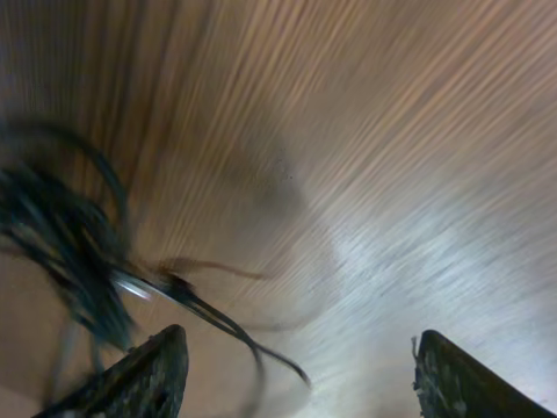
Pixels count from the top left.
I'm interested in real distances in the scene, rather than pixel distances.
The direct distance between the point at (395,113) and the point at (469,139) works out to 2.5 centimetres.
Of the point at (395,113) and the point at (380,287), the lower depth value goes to the point at (395,113).
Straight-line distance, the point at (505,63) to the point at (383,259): 9.5 centimetres.
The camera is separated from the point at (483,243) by 14.1 centimetres.
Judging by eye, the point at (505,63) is 9.5 centimetres from the camera.
